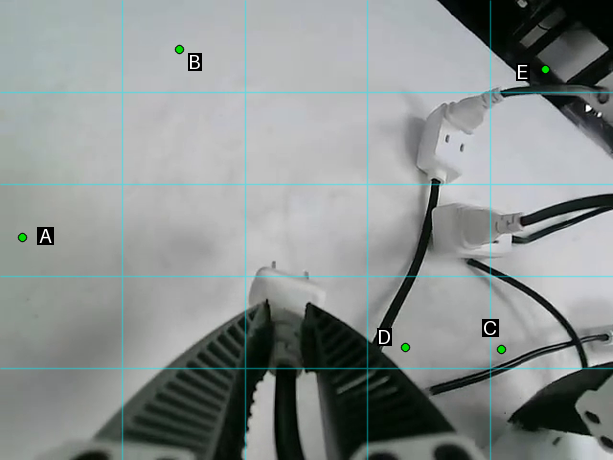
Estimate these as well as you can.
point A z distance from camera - 6.4 in
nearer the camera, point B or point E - point B
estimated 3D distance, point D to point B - 7.6 in
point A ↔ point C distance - 9.3 in
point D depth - 8.5 in
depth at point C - 9.5 in
